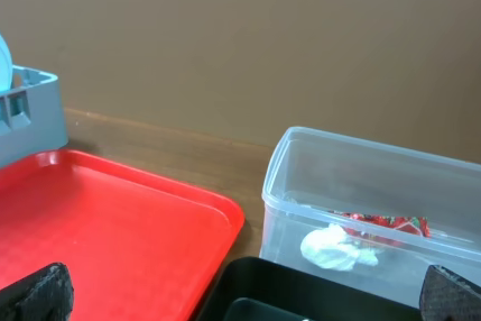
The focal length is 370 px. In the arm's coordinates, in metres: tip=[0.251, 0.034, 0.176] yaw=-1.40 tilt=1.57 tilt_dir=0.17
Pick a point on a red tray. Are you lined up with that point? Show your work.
Red tray: at (139, 229)
Where the gripper would land if it went straight down: below the image
Error right in the image ≈ -0.092 m
Error up in the image ≈ 0.247 m
Image right, in the arm's axes = (cos(yaw), sin(yaw)) = (cos(-1.40), sin(-1.40)) = (0.170, -0.985)
Image up, in the arm's axes = (-sin(yaw), cos(yaw)) = (0.985, 0.170)
Move = error right × image right + error up × image up = -0.092 × (0.170, -0.985) + 0.247 × (0.985, 0.170) = (0.228, 0.133) m
Goal = tip + move = (0.251, 0.034) + (0.228, 0.133) = (0.479, 0.167) m
Length of the move = √(0.228² + 0.133²) = 0.264 m
Lined up (within 0.02 m)? 0.264 ≥ 0.02, so no
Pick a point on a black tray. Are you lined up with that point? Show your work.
Black tray: at (266, 295)
Where the gripper would land if it went straight down: below the image
Error right in the image ≈ 0.042 m
Error up in the image ≈ 0.168 m
Image right, in the arm's axes = (cos(yaw), sin(yaw)) = (cos(-1.40), sin(-1.40)) = (0.170, -0.985)
Image up, in the arm's axes = (-sin(yaw), cos(yaw)) = (0.985, 0.170)
Move = error right × image right + error up × image up = 0.042 × (0.170, -0.985) + 0.168 × (0.985, 0.170) = (0.173, -0.013) m
Goal = tip + move = (0.251, 0.034) + (0.173, -0.013) = (0.424, 0.021) m
Length of the move = √(0.173² + (-0.013)²) = 0.173 m
Lined up (within 0.02 m)? 0.173 ≥ 0.02, so no
